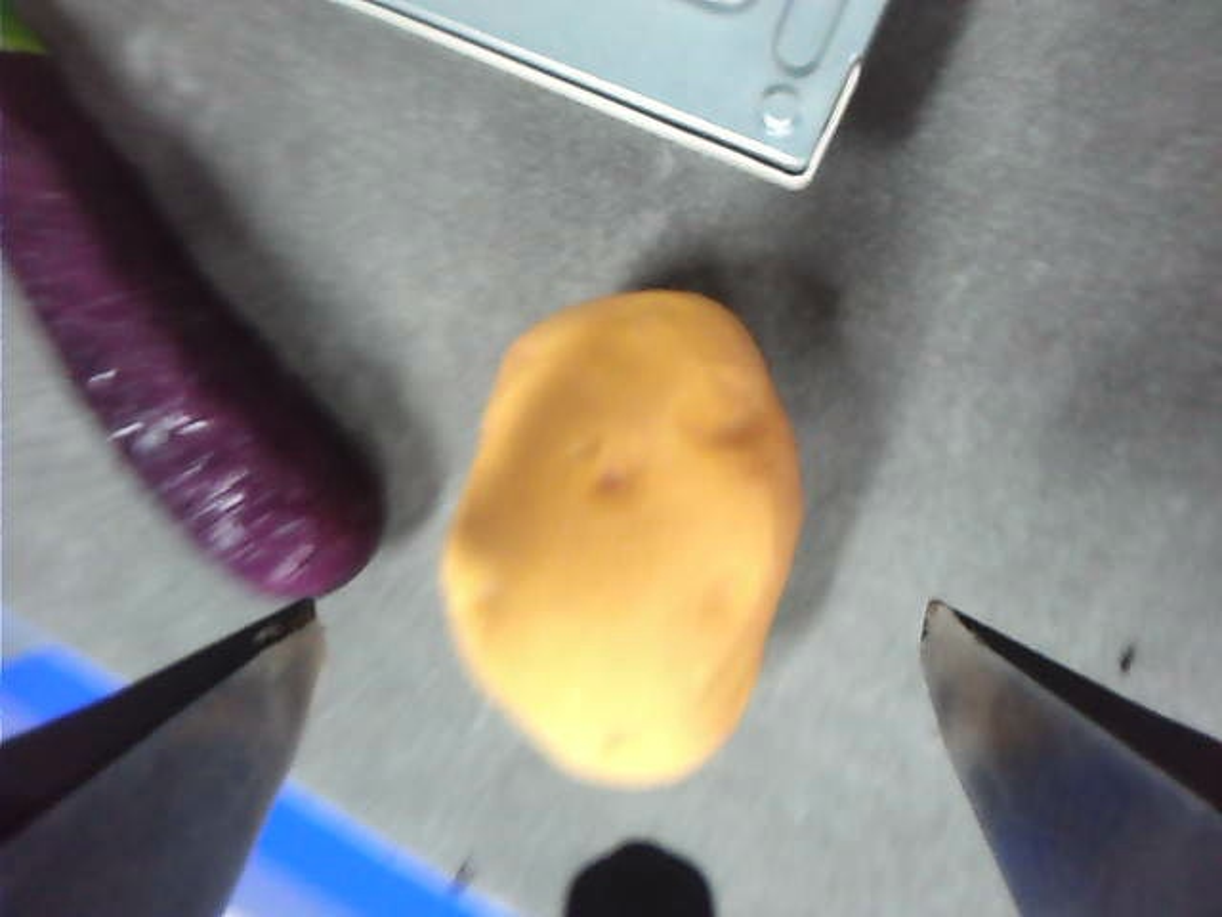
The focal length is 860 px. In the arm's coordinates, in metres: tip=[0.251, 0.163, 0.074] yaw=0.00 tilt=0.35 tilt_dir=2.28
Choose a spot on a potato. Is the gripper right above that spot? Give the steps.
Potato: pixel (627, 530)
Spot straight below the gripper: (634, 611)
Offset right in the image ≈ -0.002 m
Offset up in the image ≈ 0.013 m
Image right, in the arm's axes = (cos(yaw), sin(yaw)) = (cos(0.00), sin(0.00)) = (1.000, 0.000)
Image up, in the arm's axes = (-sin(yaw), cos(yaw)) = (0.000, 1.000)
Move = offset right × image right + offset up × image up = -0.002 × (1.000, 0.000) + 0.013 × (0.000, 1.000) = (-0.002, 0.013) m
Goal = tip + move = (0.251, 0.163) + (-0.002, 0.013) = (0.249, 0.176) m
Distance to move = √((-0.002)² + 0.013²) = 0.013 m
Lined up (within 0.02 m)? 0.013 < 0.02, so yes
